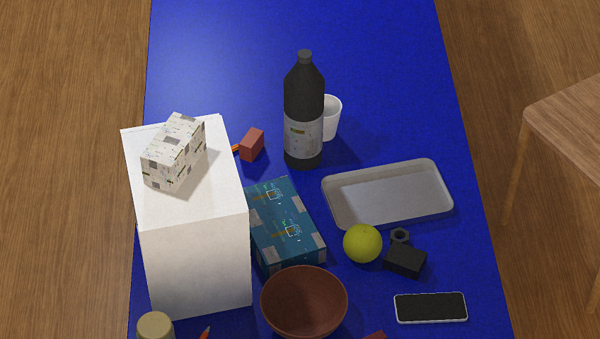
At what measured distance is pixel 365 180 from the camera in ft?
7.378

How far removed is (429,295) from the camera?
2028 millimetres

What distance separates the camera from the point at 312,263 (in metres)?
2.078

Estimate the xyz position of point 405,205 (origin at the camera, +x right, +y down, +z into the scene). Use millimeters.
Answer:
(230, 80, 2198)

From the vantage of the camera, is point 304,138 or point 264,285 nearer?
point 264,285

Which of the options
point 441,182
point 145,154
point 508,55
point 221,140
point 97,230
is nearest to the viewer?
point 145,154

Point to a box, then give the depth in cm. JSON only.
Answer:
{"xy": [281, 227], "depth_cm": 208.8}

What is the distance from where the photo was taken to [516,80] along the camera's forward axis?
3.503 meters

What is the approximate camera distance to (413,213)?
2183 mm

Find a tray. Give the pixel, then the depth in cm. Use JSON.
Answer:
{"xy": [387, 195], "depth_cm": 221.8}

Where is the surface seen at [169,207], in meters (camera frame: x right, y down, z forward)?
(-0.236, 0.068, 1.812)

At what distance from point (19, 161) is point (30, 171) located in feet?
0.197

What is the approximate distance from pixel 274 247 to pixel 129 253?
1021mm

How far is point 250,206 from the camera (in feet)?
6.979

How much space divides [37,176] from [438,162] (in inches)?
56.86

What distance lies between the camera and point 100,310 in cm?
282.3

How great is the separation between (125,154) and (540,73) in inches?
80.12

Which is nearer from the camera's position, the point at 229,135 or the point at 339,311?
the point at 339,311

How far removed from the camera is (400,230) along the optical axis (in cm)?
212.9
